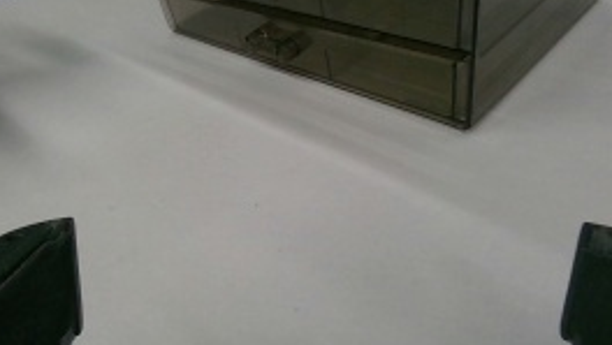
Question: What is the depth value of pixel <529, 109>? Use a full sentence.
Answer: Relative to the camera, pixel <529, 109> sits at a depth of 0.234 m.

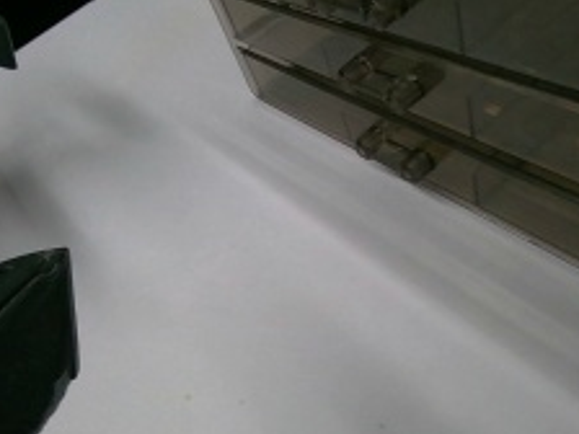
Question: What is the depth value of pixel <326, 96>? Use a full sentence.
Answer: Relative to the camera, pixel <326, 96> sits at a depth of 0.252 m.

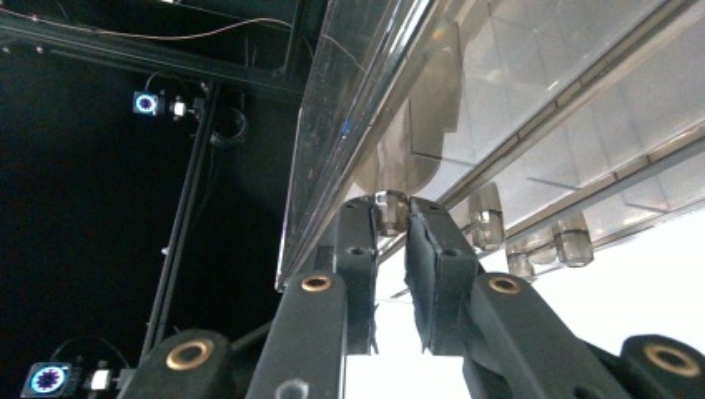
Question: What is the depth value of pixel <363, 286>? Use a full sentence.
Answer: Relative to the camera, pixel <363, 286> sits at a depth of 0.074 m.

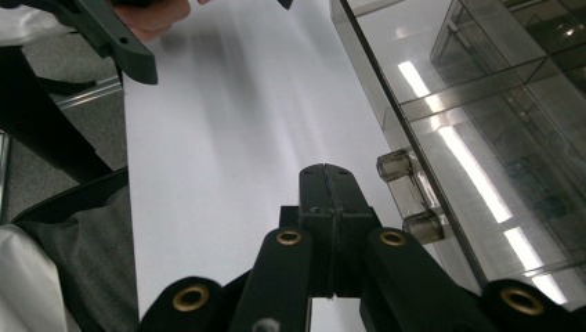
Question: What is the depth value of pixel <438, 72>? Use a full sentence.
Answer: Relative to the camera, pixel <438, 72> sits at a depth of 0.226 m.

